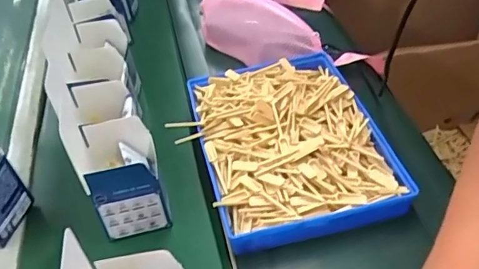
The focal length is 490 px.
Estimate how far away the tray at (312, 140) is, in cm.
67.7
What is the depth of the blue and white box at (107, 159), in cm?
60.2
